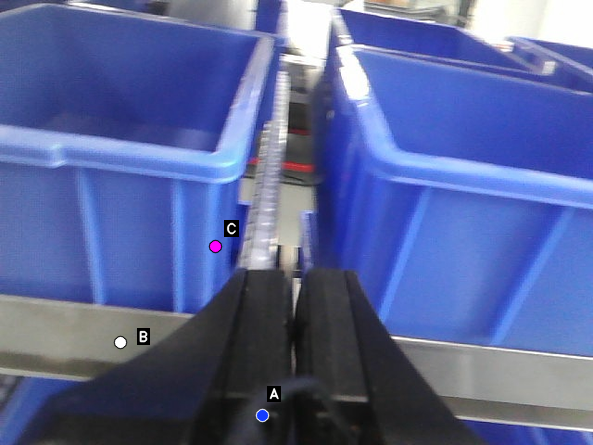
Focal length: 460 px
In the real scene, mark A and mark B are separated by 34.5 cm, point to point.
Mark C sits 35.7 cm from the camera.
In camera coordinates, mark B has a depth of 38.3 cm.
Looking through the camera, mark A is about 7.5 cm away.
